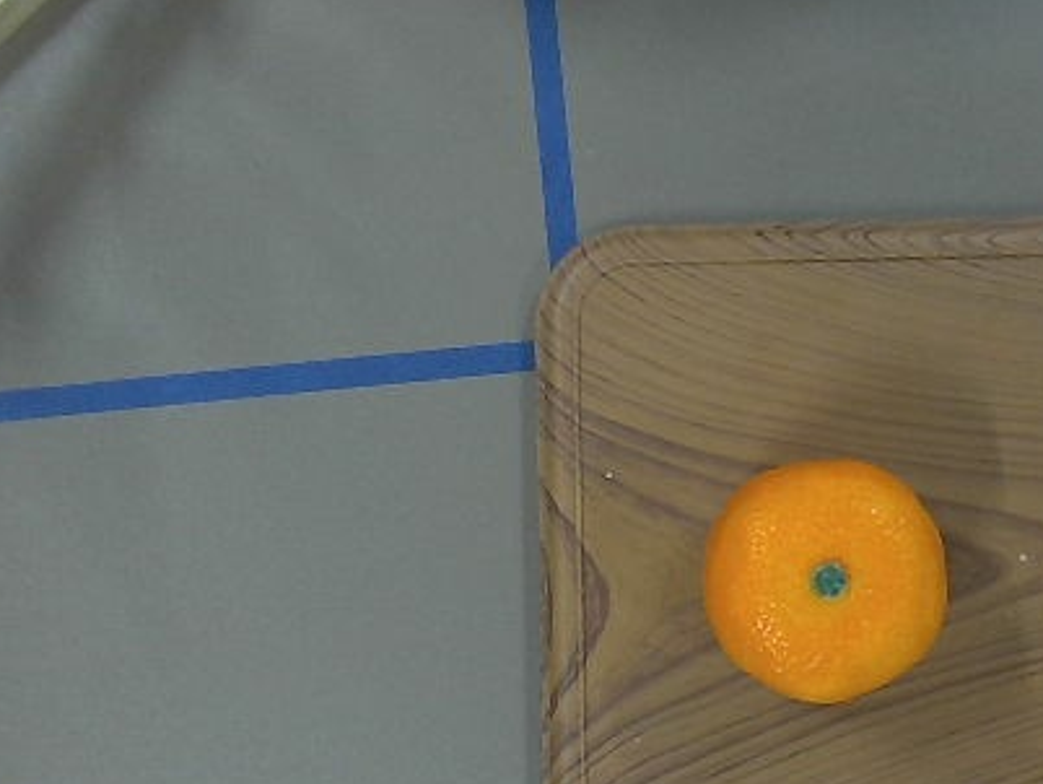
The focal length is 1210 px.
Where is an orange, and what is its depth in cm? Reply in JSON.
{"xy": [823, 554], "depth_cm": 33.0}
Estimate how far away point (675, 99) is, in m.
0.402
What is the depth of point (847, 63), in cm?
40.2
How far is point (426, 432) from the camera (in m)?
0.397
